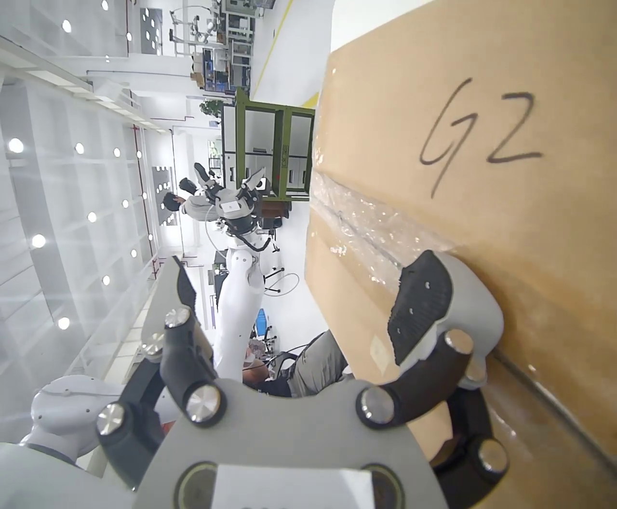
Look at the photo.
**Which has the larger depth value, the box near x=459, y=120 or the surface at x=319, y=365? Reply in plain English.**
It's the surface at x=319, y=365.

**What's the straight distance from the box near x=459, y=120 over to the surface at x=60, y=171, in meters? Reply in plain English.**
Approximately 6.07 meters.

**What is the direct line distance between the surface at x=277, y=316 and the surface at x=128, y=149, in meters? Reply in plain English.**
approx 5.77 meters

